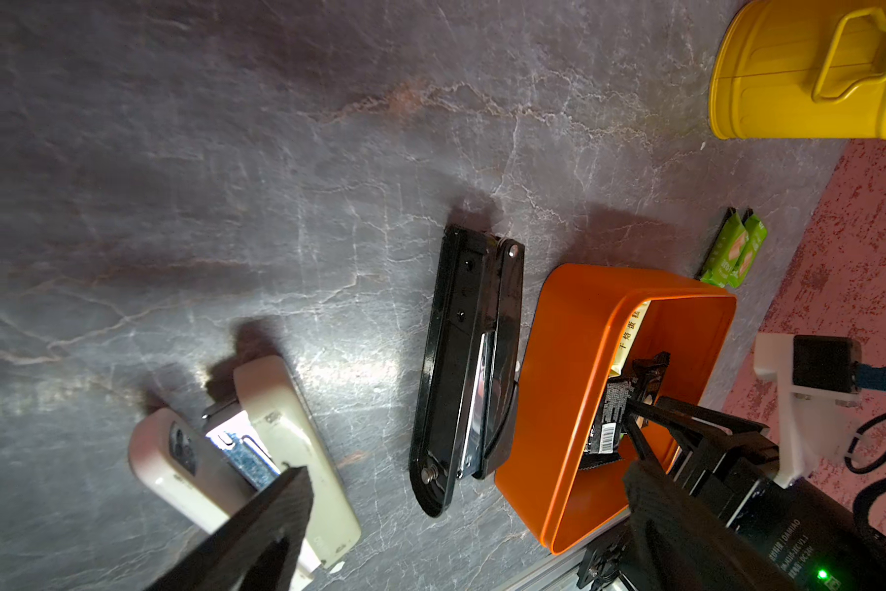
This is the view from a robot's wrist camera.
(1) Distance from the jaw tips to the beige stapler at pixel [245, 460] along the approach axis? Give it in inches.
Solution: 0.9 in
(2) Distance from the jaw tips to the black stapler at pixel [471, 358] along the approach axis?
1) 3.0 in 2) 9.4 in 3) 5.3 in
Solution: 1)
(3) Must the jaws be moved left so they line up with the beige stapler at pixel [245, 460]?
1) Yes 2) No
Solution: 1)
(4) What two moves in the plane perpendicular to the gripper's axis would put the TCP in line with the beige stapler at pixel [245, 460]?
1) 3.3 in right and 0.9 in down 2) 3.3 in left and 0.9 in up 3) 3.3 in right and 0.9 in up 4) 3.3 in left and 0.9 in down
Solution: 4)
